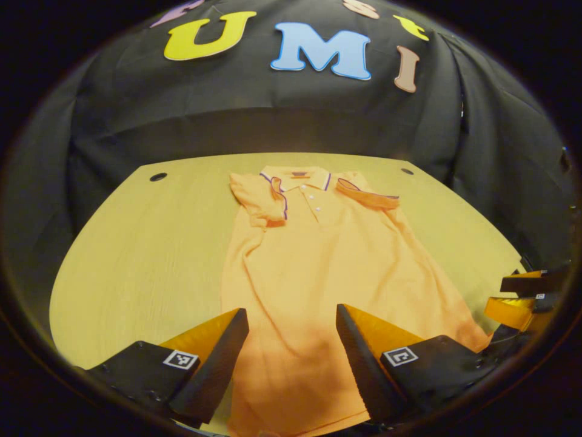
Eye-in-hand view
Weighing the surface at (153, 308) against the surface at (394, 286) for camera distance, the nearer is the surface at (153, 308).
Weighing the surface at (415, 295) against the surface at (248, 224) for camera distance, the nearer is the surface at (415, 295).
Weighing the surface at (174, 105) against the surface at (424, 156) for camera distance, the nearer is the surface at (174, 105).
In the real scene, the surface at (248, 224) and the surface at (174, 105) are separated by 62 cm, point to point.
The surface at (221, 142) sits 62 cm from the camera.
